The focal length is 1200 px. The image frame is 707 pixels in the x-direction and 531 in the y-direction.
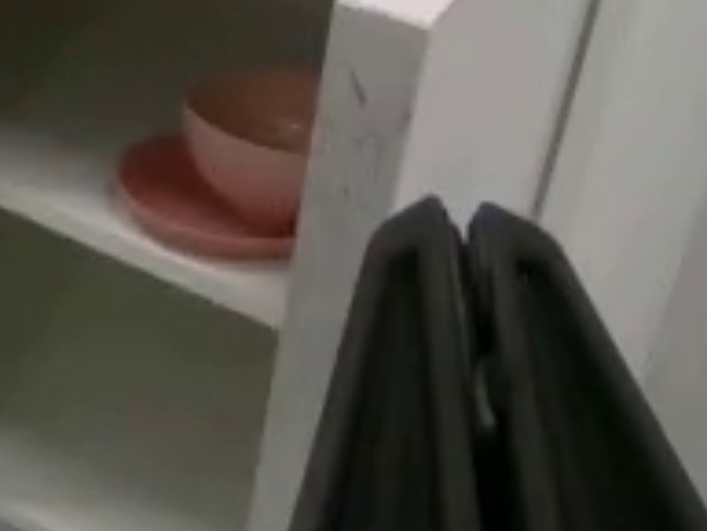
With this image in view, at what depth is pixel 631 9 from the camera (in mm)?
546

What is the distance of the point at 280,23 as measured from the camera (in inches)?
44.86

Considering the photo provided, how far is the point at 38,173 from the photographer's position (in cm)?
85.6

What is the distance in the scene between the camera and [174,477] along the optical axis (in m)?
1.018

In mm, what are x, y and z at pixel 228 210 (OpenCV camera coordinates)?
(-82, -36, 821)

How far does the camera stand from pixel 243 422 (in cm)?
108.2

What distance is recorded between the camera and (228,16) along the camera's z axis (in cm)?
114.1

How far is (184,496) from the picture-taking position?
3.273ft

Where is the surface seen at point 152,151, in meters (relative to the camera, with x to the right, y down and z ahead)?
(-0.142, -0.080, 0.874)

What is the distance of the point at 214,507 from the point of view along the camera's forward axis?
0.992 metres

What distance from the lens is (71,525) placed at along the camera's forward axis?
96.4cm
